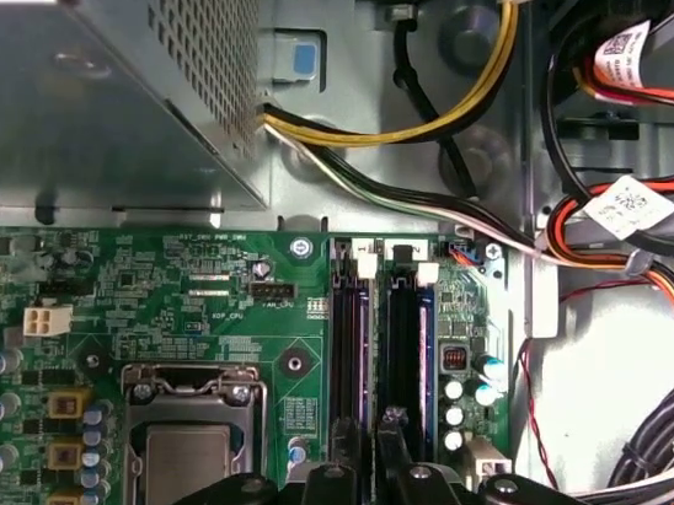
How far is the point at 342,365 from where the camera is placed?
17.9cm

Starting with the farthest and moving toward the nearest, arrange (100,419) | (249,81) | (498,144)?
(498,144)
(100,419)
(249,81)

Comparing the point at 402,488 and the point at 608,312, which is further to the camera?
the point at 608,312

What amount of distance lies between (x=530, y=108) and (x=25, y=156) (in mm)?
175

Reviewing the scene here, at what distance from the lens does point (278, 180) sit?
0.641 ft

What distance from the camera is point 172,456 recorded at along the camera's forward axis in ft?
0.572

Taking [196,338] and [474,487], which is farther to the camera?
[196,338]

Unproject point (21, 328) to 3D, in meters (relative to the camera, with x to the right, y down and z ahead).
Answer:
(-0.116, 0.028, 0.177)

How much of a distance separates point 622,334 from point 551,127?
0.117 m

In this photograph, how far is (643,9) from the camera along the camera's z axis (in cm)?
12.6

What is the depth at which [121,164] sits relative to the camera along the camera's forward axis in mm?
112

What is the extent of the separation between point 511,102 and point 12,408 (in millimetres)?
226

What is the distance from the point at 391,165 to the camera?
7.74 inches

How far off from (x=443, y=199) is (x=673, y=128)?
3.99 inches

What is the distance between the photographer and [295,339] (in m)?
0.183

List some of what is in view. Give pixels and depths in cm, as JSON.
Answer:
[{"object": "metal power supply", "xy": [95, 84], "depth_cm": 6.3}, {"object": "white latches", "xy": [364, 264], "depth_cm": 16.8}, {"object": "processor socket", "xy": [186, 451], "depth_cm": 17.4}]

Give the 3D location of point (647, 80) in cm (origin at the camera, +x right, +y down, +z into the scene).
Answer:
(9.6, -5.3, 14.8)

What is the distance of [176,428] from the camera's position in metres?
0.175
